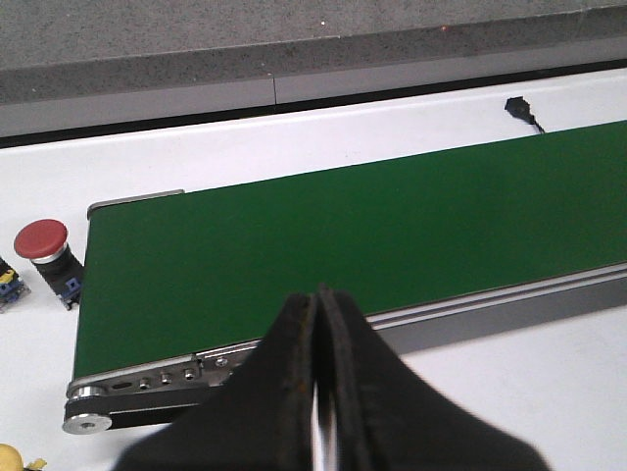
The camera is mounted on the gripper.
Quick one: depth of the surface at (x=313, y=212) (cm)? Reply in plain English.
Roughly 39.5 cm.
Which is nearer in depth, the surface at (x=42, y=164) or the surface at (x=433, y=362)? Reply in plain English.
The surface at (x=433, y=362), it seems.
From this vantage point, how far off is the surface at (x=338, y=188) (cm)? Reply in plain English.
The camera is 41.2 cm from the surface at (x=338, y=188).
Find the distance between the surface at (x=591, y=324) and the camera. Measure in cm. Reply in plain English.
It's roughly 40.1 cm from the lens.
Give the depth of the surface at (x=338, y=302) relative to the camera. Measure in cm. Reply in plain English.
It's roughly 10.9 cm from the lens.
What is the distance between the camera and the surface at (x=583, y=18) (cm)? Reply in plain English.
57.2 cm from the camera.
